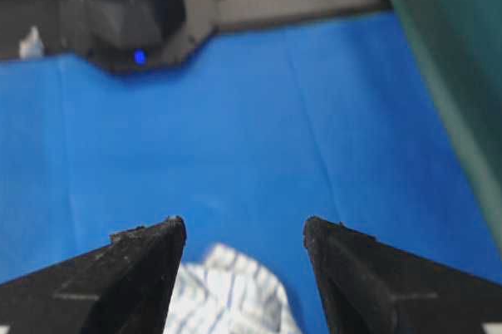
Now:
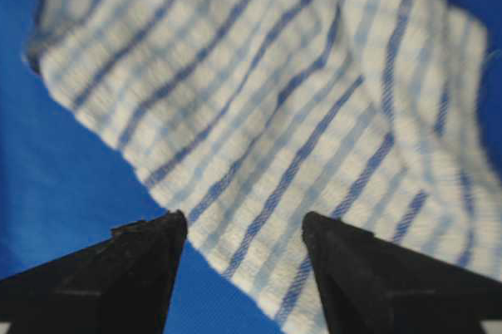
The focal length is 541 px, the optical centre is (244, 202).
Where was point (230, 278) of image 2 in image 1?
out of view
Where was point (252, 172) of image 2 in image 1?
out of view
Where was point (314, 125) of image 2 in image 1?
out of view
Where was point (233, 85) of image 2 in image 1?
out of view
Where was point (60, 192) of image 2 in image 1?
out of view
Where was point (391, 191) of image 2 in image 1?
out of view
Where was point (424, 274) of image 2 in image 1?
on the gripper
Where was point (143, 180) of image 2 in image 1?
out of view
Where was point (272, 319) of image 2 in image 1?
out of view
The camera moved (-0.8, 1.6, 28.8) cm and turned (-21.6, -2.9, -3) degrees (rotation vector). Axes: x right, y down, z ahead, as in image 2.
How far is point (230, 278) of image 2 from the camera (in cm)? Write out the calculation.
Same point in image 1: out of view, so can't triangulate
Estimated depth: about 23.0 cm
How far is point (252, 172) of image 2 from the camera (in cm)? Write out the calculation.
Same point in image 1: out of view, so can't triangulate
Estimated depth: about 23.1 cm
